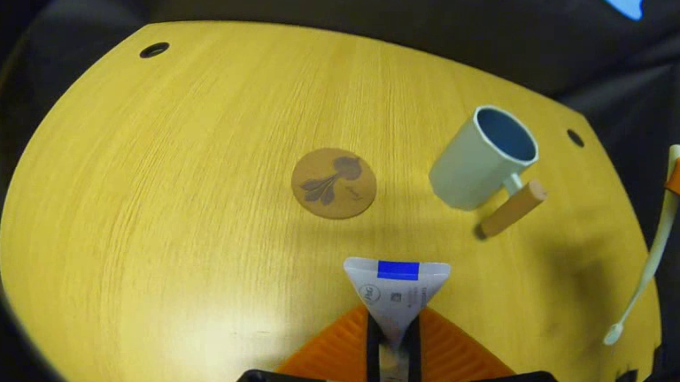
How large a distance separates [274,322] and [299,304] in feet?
0.080

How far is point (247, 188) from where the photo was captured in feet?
0.754

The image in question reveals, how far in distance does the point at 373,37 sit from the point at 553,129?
36.1 centimetres

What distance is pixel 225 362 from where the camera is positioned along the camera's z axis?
0.501 feet

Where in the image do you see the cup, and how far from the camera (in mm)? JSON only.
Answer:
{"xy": [482, 157], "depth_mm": 190}

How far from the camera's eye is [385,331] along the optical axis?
4.34 inches

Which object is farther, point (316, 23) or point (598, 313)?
point (316, 23)

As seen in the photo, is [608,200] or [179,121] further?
[608,200]

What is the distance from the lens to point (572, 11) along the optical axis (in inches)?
9.62

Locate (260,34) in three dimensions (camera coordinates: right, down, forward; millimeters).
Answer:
(-134, -264, 358)

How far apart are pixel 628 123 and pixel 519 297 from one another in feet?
1.795

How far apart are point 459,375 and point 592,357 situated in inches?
11.58

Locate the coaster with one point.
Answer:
[334, 183]

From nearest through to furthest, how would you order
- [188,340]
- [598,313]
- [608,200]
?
[188,340] → [598,313] → [608,200]

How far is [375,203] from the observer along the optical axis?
240 millimetres

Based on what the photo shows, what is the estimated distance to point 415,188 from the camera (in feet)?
0.840

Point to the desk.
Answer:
[142, 224]

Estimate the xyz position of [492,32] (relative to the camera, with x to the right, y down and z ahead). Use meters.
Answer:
(0.224, -0.290, 0.332)

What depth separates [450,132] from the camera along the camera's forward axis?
0.312 metres

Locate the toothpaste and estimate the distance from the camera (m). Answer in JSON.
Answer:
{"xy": [397, 293], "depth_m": 0.110}

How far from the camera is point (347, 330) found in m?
0.112

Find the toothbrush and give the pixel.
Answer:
(667, 223)
